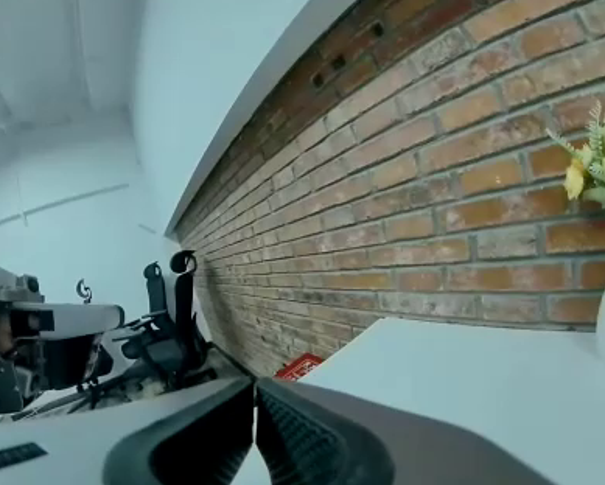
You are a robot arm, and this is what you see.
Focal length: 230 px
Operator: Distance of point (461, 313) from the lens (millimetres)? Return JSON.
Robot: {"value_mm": 441}
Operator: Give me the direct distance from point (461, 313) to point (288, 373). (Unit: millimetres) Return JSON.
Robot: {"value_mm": 601}
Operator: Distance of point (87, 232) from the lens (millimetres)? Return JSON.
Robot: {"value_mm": 1805}
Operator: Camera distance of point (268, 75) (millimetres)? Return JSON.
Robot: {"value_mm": 534}
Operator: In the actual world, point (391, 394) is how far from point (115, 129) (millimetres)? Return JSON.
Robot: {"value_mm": 3215}
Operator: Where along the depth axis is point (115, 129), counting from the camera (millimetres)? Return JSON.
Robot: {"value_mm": 2045}
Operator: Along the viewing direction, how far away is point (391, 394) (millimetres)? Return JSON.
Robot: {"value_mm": 327}
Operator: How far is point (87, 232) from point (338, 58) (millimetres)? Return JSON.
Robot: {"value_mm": 2636}
